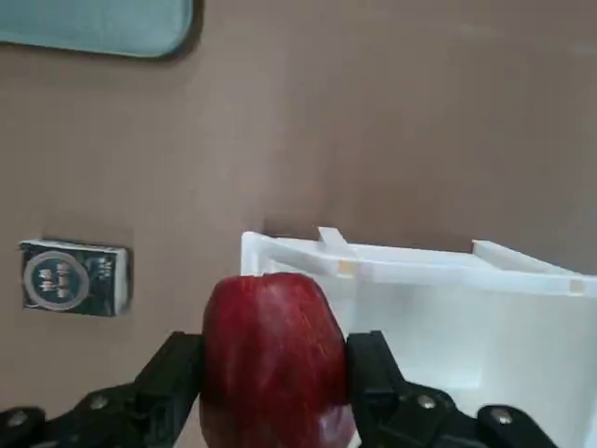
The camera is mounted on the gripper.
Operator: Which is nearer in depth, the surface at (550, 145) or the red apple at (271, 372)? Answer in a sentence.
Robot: It looks like the red apple at (271, 372) is nearer.
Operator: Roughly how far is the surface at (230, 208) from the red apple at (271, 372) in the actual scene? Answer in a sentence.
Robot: It comes to 20.0 cm.
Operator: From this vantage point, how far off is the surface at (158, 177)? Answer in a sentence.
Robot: That's 29.4 cm.
